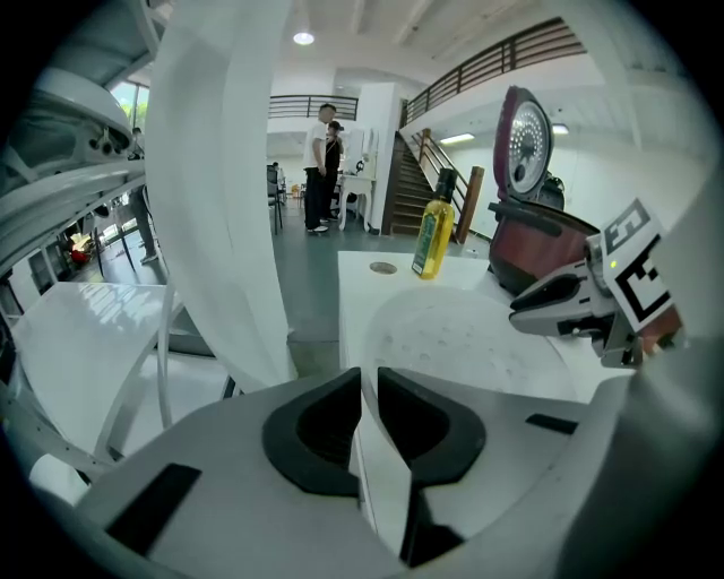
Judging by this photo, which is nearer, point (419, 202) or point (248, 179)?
point (248, 179)

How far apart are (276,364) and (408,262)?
21.96 inches

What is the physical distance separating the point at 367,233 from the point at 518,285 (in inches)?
90.46

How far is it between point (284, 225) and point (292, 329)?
6.970 ft

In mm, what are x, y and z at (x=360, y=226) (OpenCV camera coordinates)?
(-90, -971, 2653)

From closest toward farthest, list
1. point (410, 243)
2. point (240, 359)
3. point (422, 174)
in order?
point (240, 359) → point (410, 243) → point (422, 174)

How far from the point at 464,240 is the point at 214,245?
3.13m

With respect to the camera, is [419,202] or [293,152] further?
[293,152]

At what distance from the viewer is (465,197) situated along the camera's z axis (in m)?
2.33

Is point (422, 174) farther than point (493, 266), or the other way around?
point (422, 174)

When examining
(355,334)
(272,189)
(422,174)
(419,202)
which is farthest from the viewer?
(422,174)

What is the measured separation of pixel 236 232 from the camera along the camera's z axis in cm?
30.9

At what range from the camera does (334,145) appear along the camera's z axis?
6.898 ft

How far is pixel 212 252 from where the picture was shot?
282mm

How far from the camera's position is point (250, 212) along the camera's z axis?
1.188 ft

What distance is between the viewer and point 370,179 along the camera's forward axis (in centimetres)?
211.3

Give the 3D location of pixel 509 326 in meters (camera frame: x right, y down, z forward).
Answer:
(0.176, 0.048, 0.170)

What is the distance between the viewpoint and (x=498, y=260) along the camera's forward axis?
1.034 feet

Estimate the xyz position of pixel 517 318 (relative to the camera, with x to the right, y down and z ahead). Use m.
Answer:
(0.179, 0.037, 0.160)

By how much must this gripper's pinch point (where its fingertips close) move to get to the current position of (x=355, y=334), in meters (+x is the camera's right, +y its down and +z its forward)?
(-0.020, 0.004, 0.093)

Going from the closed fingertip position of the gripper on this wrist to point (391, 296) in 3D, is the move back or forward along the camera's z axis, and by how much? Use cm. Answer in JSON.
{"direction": "forward", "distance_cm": 16.2}

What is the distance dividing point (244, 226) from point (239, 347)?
359 millimetres

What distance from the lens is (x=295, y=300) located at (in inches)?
45.13

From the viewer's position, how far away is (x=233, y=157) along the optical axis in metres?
0.24

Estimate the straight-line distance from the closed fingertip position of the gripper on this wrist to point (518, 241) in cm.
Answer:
35.4

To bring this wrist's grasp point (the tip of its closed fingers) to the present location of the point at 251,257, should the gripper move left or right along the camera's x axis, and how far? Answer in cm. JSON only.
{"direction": "left", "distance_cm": 30.5}

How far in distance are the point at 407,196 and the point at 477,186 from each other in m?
1.19
